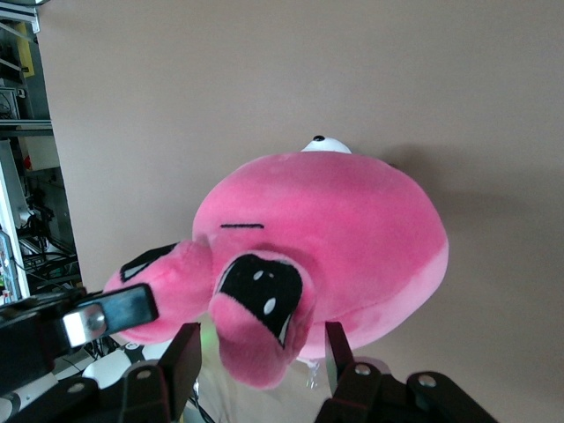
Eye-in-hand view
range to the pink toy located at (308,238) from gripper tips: 5.8 cm
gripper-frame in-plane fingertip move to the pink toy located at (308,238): right by 2.5 cm / up by 4.2 cm
